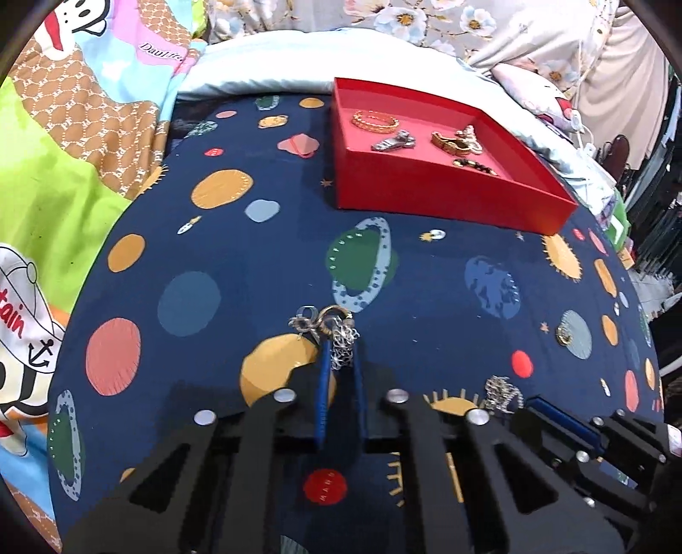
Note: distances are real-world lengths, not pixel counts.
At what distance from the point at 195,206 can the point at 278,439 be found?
0.588ft

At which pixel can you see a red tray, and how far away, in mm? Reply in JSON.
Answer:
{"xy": [426, 195], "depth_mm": 177}

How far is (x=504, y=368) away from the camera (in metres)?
0.13

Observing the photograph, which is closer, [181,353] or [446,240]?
[181,353]

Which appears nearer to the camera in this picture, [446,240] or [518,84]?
[446,240]

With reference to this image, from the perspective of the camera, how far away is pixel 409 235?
0.599ft

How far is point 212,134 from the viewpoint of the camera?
25.3 centimetres

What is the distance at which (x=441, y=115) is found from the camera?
325mm

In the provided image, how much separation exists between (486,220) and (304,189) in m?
0.16

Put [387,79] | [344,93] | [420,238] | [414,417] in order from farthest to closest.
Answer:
[387,79], [344,93], [420,238], [414,417]

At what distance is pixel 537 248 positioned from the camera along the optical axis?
20.3 centimetres

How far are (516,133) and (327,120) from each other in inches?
15.10

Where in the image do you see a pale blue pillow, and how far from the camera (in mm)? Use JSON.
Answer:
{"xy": [299, 60], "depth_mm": 383}

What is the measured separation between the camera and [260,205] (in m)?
0.18

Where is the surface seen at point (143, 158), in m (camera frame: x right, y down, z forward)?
(-0.238, -0.143, 0.224)

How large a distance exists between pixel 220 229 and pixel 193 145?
0.16 metres

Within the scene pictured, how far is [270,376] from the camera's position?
0.387ft

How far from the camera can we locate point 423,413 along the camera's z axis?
0.07 meters

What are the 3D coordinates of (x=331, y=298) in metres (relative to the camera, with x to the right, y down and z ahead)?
(-0.005, 0.012, 0.148)

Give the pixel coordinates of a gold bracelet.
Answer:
(375, 121)
